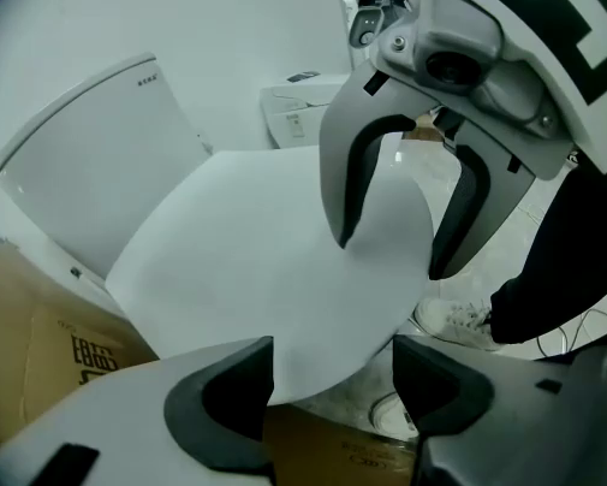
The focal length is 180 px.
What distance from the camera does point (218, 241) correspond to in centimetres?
16.0

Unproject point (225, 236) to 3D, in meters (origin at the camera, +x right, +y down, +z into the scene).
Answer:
(-0.071, -0.006, 0.161)

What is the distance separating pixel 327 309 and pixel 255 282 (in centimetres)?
5.7

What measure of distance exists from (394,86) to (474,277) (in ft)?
2.016

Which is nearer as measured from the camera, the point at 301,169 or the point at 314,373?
the point at 314,373

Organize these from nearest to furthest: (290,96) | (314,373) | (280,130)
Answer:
1. (314,373)
2. (290,96)
3. (280,130)

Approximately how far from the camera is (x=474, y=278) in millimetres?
402

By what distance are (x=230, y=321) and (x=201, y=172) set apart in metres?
0.306

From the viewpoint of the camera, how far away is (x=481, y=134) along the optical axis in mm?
54

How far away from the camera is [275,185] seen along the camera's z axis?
0.176 meters

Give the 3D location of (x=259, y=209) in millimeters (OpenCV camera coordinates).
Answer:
(-41, -30, 165)

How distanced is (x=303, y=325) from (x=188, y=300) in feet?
0.325

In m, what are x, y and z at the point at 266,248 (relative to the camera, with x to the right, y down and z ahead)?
(-0.030, 0.004, 0.145)

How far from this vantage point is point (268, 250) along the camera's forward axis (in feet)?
0.472

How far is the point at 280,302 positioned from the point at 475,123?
151 millimetres

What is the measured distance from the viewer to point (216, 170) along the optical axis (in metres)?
0.303

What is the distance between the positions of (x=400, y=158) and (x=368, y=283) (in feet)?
3.235

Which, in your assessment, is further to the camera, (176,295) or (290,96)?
(290,96)

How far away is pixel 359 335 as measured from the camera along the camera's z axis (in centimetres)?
10.2

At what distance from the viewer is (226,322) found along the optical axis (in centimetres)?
12.1

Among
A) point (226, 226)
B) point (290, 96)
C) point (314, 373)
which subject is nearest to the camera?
point (314, 373)

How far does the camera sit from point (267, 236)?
0.152 metres

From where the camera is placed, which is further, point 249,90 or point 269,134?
point 269,134
